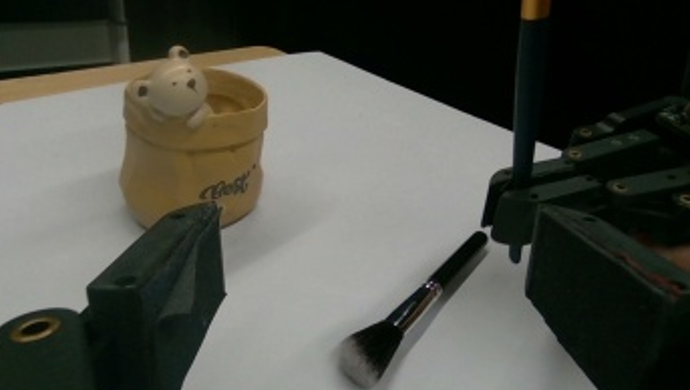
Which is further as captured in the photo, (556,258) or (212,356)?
(212,356)

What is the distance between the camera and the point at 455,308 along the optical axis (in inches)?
9.89

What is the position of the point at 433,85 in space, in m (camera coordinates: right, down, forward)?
(0.171, -0.212, 0.858)

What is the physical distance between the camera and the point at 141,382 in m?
0.07

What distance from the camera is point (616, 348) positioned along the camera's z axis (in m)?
0.07

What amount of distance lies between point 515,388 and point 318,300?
10.8 cm

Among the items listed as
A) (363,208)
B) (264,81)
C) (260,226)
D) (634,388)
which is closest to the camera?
(634,388)

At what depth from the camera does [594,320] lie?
0.08 metres

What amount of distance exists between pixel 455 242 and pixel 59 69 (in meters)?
1.65

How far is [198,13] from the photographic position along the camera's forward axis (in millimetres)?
1839

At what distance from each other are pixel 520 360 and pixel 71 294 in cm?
23.0

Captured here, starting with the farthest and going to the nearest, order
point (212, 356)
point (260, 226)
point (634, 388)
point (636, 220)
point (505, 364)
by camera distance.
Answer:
point (260, 226)
point (505, 364)
point (212, 356)
point (636, 220)
point (634, 388)

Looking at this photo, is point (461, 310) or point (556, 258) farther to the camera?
point (461, 310)

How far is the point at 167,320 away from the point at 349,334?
16.1 cm

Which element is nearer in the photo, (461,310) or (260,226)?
(461,310)

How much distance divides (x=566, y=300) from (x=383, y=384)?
0.14 metres

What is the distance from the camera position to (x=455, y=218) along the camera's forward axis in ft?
1.08

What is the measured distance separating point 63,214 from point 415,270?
21.5 centimetres

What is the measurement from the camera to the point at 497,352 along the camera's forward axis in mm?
230

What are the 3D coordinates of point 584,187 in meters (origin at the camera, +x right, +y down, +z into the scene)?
(0.091, -0.003, 0.167)

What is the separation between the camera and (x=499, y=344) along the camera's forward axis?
9.24 inches

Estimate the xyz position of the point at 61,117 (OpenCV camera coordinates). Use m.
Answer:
(-0.228, -0.062, 0.346)

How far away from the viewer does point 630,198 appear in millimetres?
165
